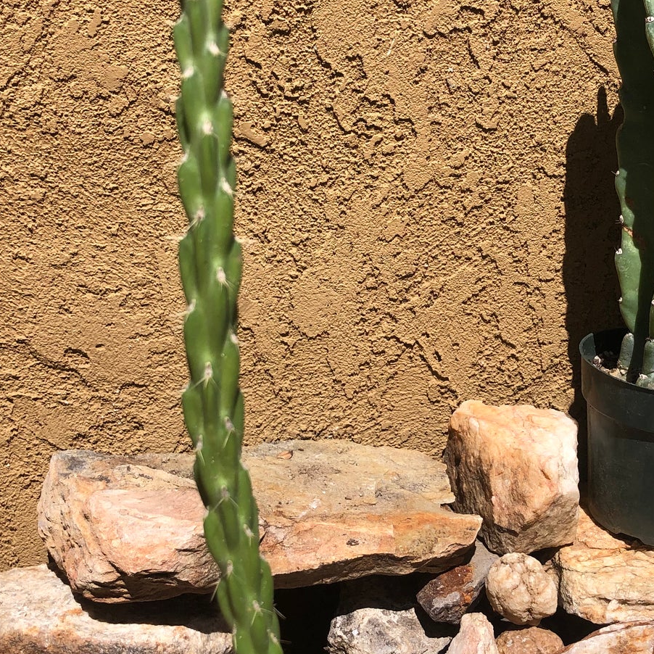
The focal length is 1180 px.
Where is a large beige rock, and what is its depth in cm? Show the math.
Location: (292, 499)
Opposite edges: (41, 528), (468, 515)
Apparent size = √((468 - 41)² + (528 - 515)²) = 427 px
True size ≈ 31.0 cm
Depth = focal length · true size / apparent size = 1180 · 31.0 / 427 = 85.7 cm
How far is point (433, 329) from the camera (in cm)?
97.1
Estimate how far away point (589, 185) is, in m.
0.971
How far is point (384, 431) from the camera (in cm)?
98.8
